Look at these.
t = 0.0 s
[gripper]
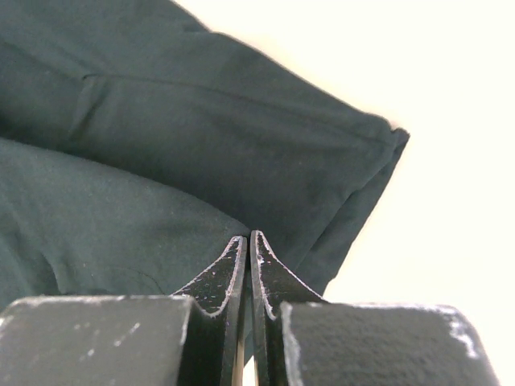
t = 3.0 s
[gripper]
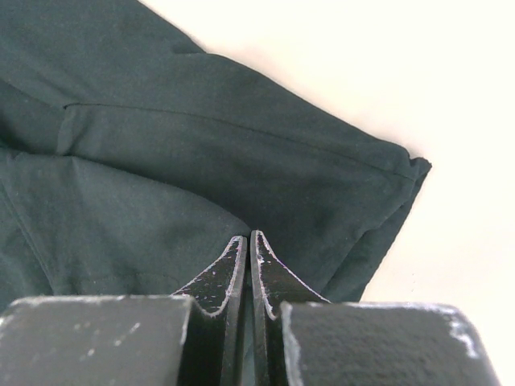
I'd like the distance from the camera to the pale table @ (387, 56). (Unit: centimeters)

~23.5 centimeters

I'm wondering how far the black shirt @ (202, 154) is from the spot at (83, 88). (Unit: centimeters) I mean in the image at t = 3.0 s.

~9.8 centimeters

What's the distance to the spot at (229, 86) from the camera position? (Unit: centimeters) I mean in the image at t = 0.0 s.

~25.5 centimeters

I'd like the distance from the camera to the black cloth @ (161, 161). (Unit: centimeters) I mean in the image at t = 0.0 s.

~25.7 centimeters

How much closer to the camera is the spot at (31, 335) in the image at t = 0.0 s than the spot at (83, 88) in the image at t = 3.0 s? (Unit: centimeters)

19.2 centimeters

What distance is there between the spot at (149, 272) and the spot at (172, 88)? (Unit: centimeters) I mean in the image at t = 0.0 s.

~14.4 centimeters

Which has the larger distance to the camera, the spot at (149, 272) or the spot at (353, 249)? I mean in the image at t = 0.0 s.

The spot at (353, 249)

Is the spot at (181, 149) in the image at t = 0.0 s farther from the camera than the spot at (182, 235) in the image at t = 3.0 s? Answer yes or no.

Yes

